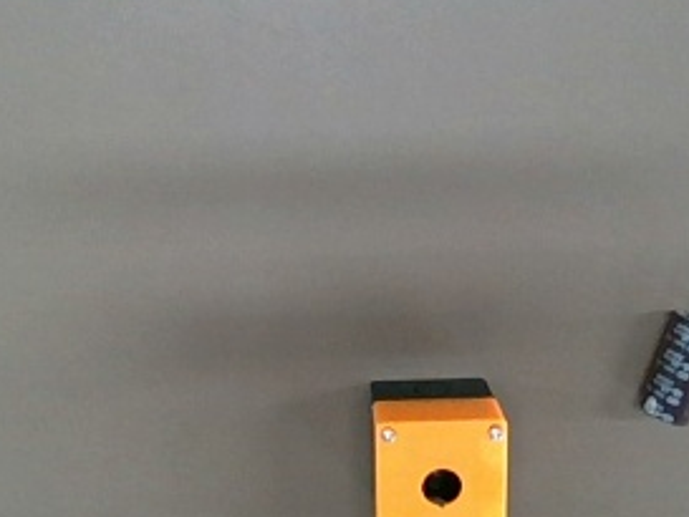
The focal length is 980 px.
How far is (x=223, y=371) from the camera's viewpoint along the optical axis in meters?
0.593

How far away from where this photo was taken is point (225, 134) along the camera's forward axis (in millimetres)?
556

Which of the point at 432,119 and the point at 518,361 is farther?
the point at 518,361

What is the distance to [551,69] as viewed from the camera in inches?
21.72

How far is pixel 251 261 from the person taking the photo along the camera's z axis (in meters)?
0.575

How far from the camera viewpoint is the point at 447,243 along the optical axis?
576mm

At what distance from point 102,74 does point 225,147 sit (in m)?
0.081

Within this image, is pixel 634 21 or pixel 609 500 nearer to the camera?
pixel 634 21

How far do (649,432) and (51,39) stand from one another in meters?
0.427

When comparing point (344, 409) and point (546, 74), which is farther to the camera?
point (344, 409)

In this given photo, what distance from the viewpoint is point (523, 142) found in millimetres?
562

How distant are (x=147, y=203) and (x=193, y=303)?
0.217 feet

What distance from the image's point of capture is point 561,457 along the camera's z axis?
2.012 feet

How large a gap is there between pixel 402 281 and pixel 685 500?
9.05 inches

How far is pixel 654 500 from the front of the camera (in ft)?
2.042

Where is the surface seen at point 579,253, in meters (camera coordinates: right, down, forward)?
(0.138, -0.003, 0.580)

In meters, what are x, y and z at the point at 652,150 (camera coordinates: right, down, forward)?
(0.177, -0.063, 0.566)

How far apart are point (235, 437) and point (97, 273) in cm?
13.2

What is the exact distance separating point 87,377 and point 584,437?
1.004ft

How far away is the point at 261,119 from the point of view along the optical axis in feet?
1.819

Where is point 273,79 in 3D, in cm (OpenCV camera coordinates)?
(-4.0, -10.2, 54.9)
